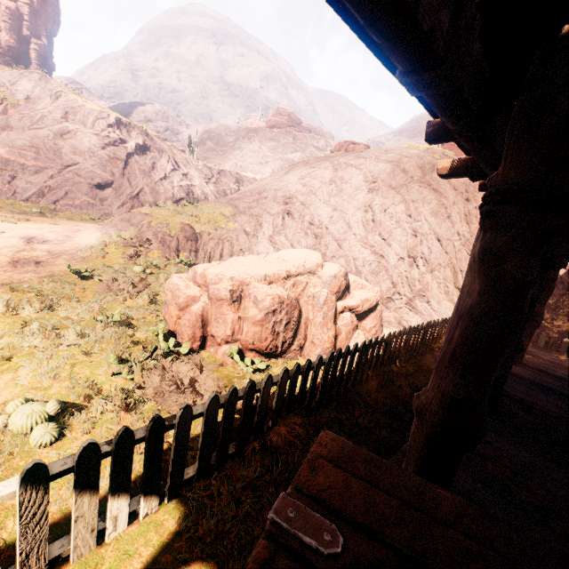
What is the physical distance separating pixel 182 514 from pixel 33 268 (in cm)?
900

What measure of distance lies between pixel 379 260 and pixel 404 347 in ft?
20.5

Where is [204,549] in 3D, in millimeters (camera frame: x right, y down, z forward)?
(-659, 2174, 2330)

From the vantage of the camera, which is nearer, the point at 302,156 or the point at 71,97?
the point at 71,97

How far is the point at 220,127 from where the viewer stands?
2330 inches

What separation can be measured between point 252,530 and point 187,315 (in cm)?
351

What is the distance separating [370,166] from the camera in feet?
51.5

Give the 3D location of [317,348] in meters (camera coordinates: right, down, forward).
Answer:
(0.68, 1.32, 5.80)

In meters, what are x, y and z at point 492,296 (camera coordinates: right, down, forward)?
(1.01, 0.06, 1.38)

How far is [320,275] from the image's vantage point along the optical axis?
20.6 feet

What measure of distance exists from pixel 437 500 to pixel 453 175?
2.80 metres

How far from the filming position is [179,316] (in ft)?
18.1

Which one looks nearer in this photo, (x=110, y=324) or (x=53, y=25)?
(x=110, y=324)

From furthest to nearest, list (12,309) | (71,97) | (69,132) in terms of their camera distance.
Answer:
(71,97)
(69,132)
(12,309)

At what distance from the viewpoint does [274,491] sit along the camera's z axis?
2848mm

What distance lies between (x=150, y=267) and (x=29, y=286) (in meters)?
4.30

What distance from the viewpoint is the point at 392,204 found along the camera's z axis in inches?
535

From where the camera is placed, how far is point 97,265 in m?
9.94

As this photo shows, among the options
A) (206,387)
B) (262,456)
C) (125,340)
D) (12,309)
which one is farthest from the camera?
(12,309)

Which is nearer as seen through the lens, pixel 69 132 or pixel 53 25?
pixel 69 132

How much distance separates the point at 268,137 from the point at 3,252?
2105 inches

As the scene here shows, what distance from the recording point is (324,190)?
15.6 meters

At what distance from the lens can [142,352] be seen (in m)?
4.83
